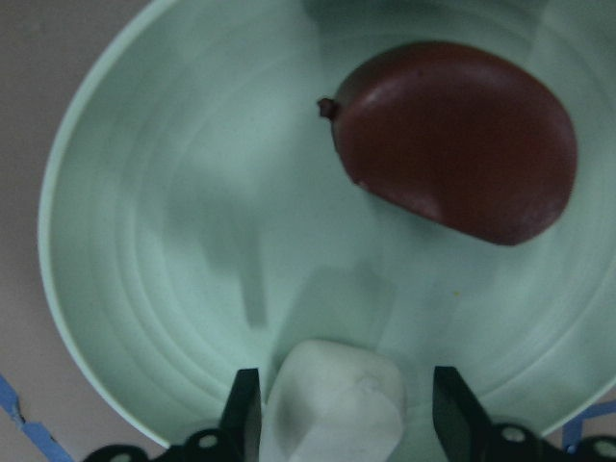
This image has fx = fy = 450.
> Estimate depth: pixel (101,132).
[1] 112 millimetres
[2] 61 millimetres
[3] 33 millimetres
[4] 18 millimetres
[1]
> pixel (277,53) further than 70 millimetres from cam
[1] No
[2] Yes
[2]
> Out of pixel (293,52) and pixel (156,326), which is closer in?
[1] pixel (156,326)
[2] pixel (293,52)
[2]
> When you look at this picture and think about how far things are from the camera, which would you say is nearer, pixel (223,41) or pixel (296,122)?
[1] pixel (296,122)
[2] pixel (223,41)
[2]
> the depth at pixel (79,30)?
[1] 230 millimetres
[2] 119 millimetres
[2]
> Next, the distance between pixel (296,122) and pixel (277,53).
21 millimetres
